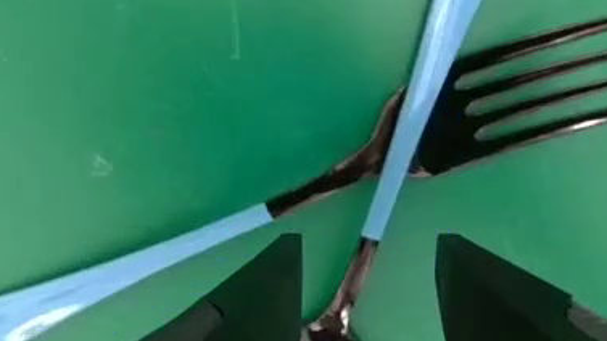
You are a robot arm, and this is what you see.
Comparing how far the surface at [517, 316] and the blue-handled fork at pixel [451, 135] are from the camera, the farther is the blue-handled fork at pixel [451, 135].
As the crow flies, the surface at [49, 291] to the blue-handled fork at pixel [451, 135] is 110 millimetres.
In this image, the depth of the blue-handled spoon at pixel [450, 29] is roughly 119 millimetres.
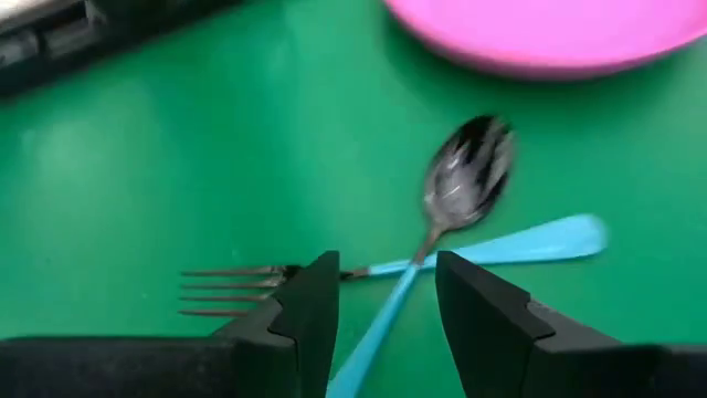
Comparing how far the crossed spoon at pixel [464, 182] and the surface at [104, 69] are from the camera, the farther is the surface at [104, 69].
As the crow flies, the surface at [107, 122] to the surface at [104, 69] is 55 millimetres.
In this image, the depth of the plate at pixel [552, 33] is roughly 189 millimetres.
